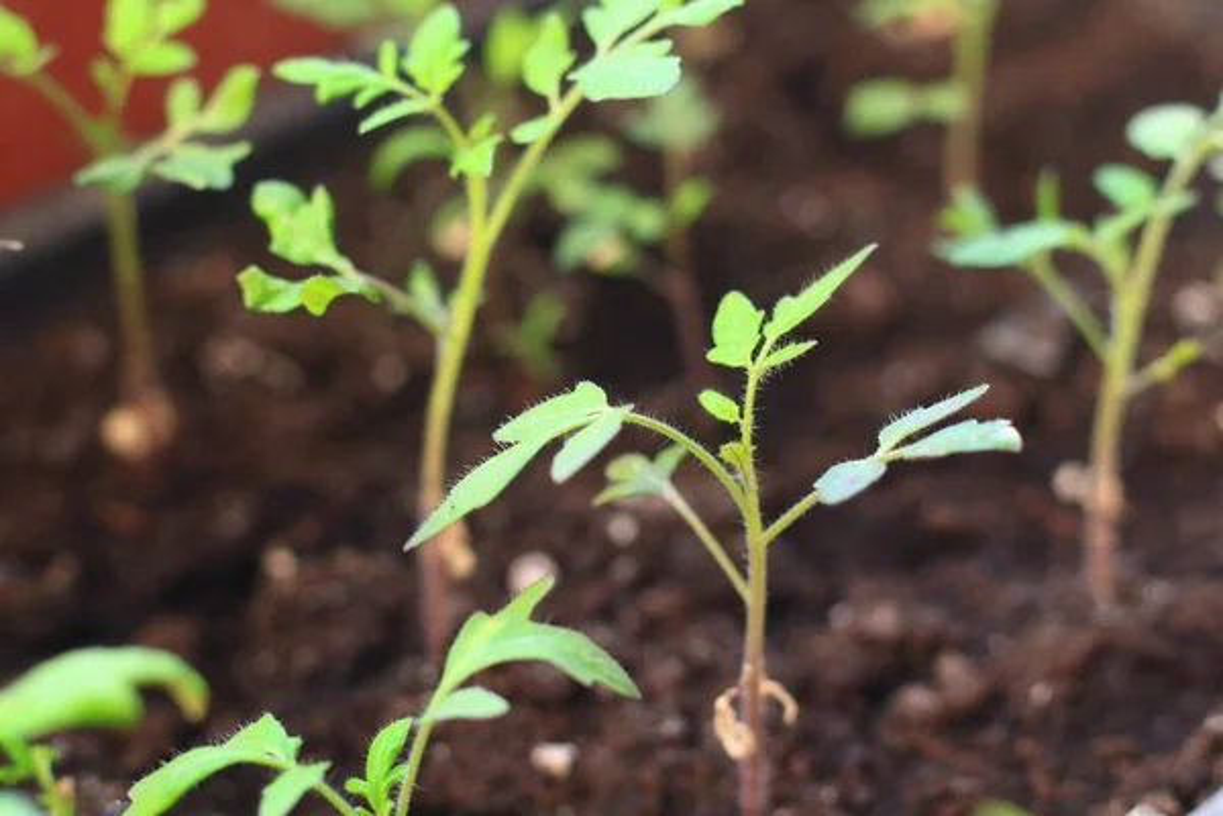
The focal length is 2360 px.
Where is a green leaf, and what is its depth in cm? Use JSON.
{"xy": [530, 647], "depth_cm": 25.7}
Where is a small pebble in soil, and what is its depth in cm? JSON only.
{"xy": [1030, 339], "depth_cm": 38.9}
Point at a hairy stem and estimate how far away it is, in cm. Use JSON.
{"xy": [1120, 388], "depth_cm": 32.4}
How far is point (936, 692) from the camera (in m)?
0.325
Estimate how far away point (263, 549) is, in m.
0.363
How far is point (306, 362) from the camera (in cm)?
40.1
